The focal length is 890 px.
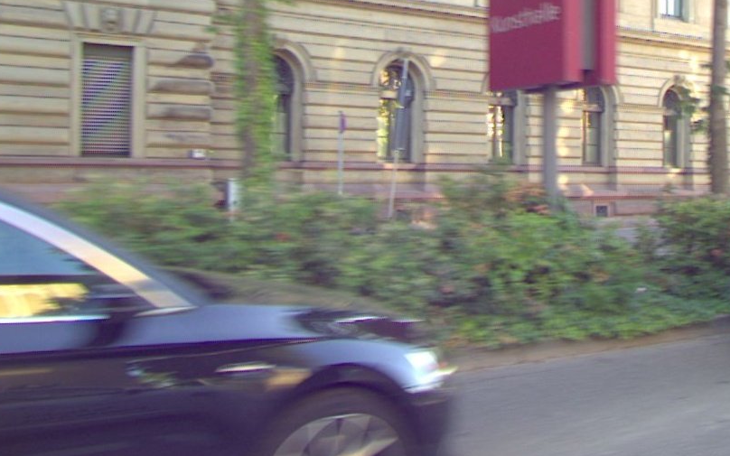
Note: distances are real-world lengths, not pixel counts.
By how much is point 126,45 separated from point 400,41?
705 centimetres

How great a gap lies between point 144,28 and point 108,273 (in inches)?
635

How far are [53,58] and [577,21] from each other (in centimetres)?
1212

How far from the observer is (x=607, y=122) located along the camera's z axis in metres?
26.3

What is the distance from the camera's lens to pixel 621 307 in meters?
7.82

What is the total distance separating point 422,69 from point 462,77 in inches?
48.3

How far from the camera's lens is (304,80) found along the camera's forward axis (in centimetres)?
2100

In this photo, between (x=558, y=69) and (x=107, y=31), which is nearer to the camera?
(x=558, y=69)

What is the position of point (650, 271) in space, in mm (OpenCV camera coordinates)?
(3084, 447, 9460)

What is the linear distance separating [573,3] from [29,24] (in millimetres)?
12210

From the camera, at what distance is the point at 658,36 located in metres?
26.8

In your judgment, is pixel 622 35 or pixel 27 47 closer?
pixel 27 47

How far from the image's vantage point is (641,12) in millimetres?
26697

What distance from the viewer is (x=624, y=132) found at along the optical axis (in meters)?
26.4

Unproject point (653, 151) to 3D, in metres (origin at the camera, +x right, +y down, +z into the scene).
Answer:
(9.03, -2.31, 27.06)

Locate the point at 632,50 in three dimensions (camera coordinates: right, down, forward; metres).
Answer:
(8.25, -5.24, 26.50)

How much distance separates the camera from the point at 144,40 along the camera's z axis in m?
18.1

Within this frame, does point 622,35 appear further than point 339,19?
Yes

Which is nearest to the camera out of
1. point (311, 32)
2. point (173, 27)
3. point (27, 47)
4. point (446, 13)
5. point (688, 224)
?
point (688, 224)

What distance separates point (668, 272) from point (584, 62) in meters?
2.47

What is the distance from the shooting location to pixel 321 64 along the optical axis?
833 inches

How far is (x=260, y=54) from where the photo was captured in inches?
310

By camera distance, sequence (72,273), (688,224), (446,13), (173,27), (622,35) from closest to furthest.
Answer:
(72,273), (688,224), (173,27), (446,13), (622,35)
